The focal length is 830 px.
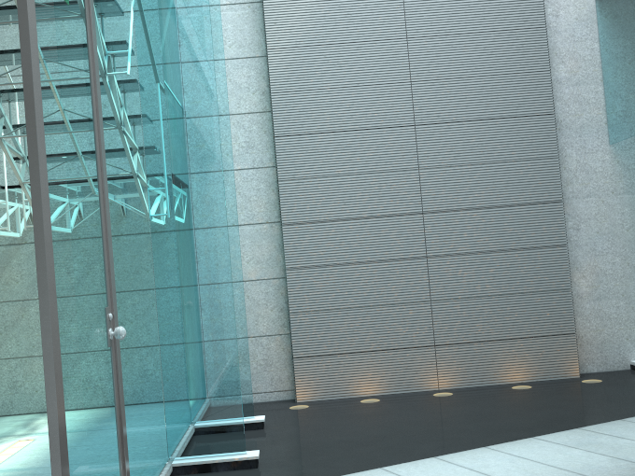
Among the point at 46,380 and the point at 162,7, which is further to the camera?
the point at 162,7

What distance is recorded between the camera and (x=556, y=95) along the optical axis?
607 centimetres

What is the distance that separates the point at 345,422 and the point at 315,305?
42.2 inches

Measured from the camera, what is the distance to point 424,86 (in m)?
5.85

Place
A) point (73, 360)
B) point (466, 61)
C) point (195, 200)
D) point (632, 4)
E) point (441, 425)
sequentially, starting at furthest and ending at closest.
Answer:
point (466, 61) → point (632, 4) → point (441, 425) → point (195, 200) → point (73, 360)

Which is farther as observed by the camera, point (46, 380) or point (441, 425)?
point (441, 425)

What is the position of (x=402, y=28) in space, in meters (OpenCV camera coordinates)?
(0.60, -1.48, 5.86)

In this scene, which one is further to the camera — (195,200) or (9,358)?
(9,358)

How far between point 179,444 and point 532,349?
9.27 feet

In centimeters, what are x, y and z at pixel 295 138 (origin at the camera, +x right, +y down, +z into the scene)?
(-15, -70, 581)

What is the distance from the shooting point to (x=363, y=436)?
4.50m

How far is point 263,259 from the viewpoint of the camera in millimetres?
5951

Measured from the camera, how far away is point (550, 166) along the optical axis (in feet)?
19.2

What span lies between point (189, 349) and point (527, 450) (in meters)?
1.64

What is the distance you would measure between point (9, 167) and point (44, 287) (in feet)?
13.1

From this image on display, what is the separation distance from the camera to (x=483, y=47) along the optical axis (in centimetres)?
587

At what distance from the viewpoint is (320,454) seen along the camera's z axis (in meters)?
4.17

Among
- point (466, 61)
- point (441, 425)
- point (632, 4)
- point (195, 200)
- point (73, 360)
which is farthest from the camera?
point (466, 61)

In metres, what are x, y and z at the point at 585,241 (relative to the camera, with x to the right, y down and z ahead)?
(1.95, 0.02, 6.04)

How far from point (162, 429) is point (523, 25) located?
3804 millimetres

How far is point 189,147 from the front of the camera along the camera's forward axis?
4064 millimetres

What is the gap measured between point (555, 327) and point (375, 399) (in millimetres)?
1371

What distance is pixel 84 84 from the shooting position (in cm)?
291
